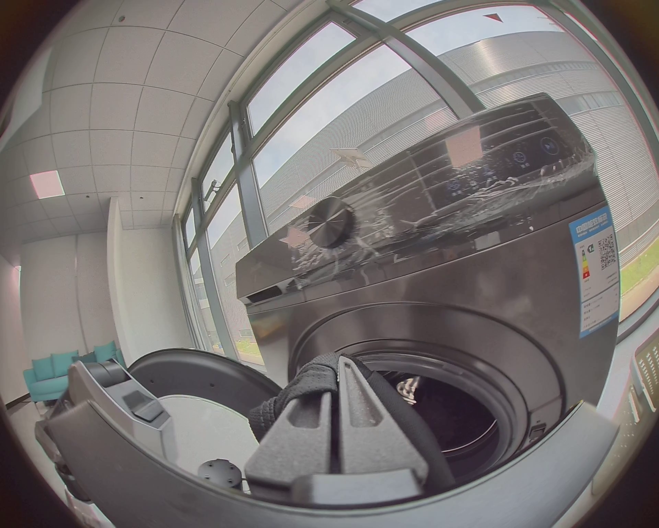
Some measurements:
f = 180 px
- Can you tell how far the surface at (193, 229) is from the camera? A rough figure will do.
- Around 264cm
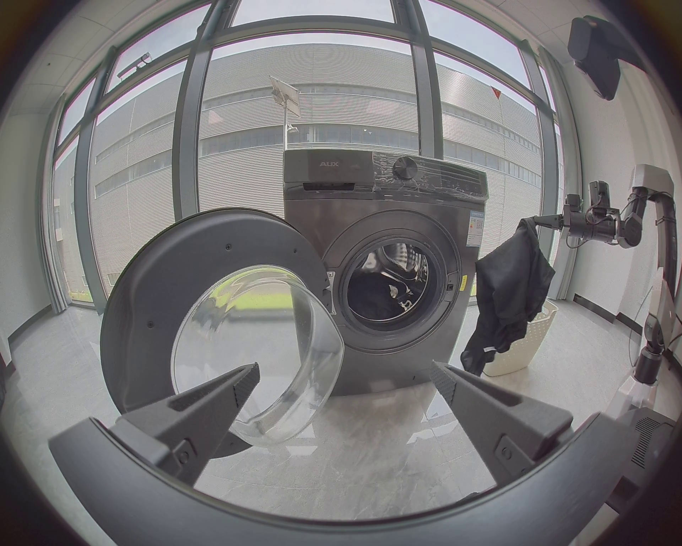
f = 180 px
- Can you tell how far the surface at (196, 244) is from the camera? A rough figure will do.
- Around 17cm
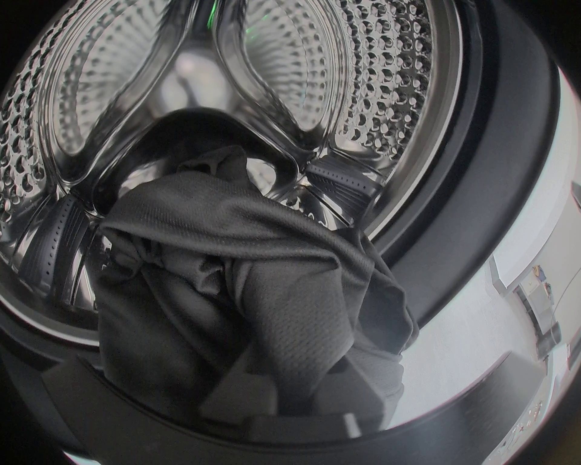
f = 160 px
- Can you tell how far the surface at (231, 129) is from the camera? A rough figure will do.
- Around 18cm
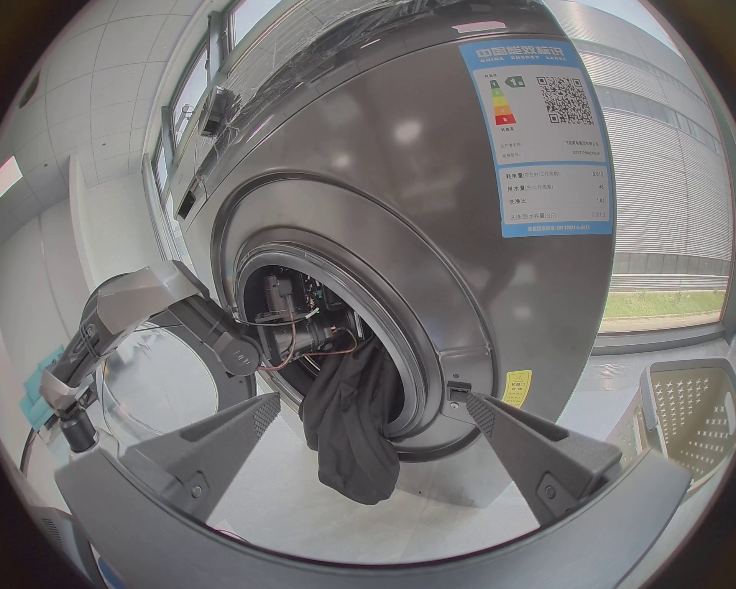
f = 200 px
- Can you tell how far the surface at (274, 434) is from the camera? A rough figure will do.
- Around 61cm
